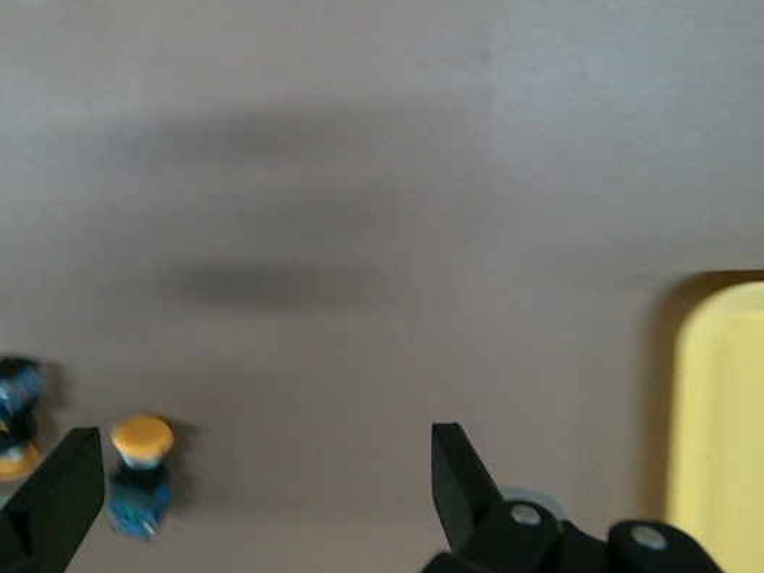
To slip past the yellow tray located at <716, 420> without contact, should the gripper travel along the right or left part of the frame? left
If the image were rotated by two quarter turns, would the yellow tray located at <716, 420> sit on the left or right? left
